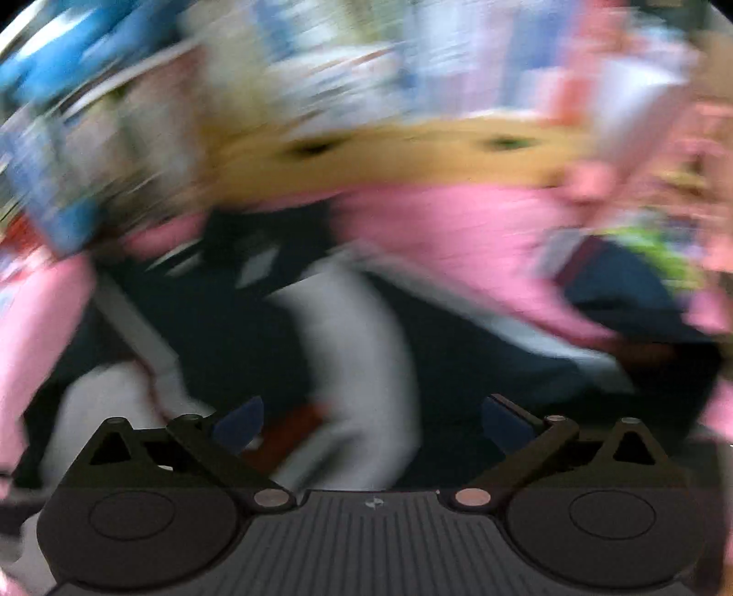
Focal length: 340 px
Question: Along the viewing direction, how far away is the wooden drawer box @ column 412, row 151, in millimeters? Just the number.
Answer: 392

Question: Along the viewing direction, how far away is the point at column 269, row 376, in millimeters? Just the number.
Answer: 285

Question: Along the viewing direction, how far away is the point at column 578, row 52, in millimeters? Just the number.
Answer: 286

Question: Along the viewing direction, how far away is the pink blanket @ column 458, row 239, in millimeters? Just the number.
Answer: 375

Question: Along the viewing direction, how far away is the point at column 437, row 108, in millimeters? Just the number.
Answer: 364

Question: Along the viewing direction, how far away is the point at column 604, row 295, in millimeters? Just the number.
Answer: 279

